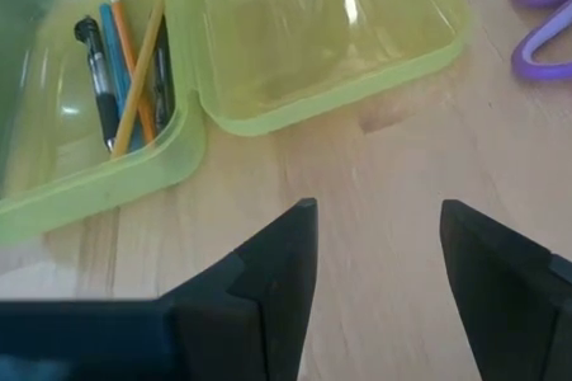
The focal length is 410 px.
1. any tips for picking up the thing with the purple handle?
grab it by the handle and keep clear of any blades, since it looks like scissors.
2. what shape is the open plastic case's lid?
rectangular with rounded corners
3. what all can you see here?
there's an open greenish plastic case with pens and pencils in it, part of something purple that looks like scissors, and a wooden surface.
4. fingertips—the supply box at 256,41 distance?
182 mm
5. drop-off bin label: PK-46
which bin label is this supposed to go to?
it should go to the bin labeled PK-46.
